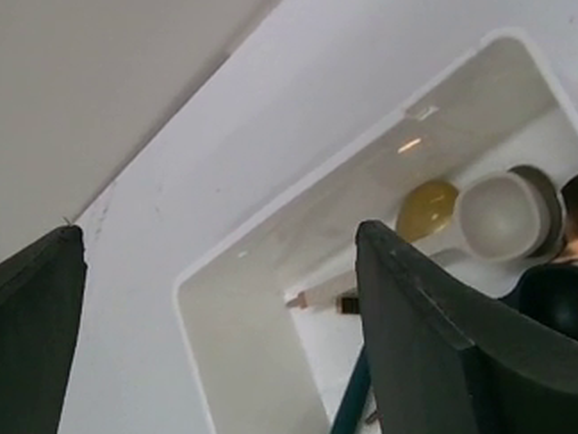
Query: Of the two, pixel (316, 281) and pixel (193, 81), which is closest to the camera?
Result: Pixel (316, 281) is the nearer one.
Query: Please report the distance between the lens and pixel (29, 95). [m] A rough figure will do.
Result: 0.53 m from the camera.
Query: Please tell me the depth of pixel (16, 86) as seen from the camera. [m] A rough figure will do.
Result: About 0.52 m from the camera.
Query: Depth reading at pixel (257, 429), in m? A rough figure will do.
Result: Its depth is about 0.43 m.
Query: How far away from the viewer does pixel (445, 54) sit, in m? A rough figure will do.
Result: It's 0.43 m away.
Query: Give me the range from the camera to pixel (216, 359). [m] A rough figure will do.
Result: I'd estimate 0.44 m.
